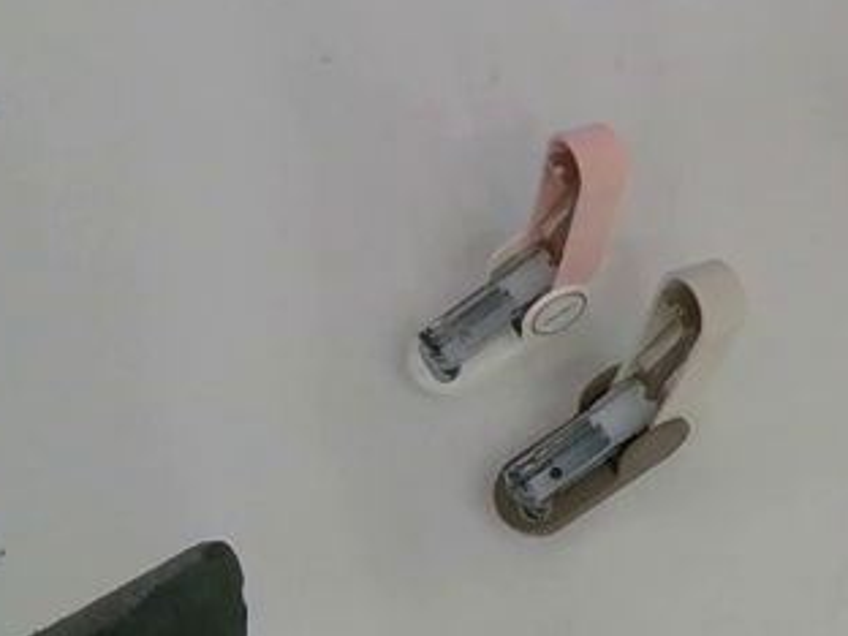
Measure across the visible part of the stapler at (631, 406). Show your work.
Actual size ≈ 3.4 cm
Endpoints: (597, 377), (677, 446)
Apparent size = √((677 − 597)² + (446 − 377)²) = 106 px
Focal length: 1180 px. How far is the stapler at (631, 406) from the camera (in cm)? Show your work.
Distance from the camera = focal length × actual size / apparent size = 1180 × 3.4 / 106 = 37.8 cm
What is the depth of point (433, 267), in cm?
42.0
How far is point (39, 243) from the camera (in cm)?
46.1
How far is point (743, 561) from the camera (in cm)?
36.4
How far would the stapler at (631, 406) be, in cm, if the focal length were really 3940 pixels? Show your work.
Distance from the camera = focal length × actual size / apparent size = 3940 × 3.4 / 106 = 126.4 cm
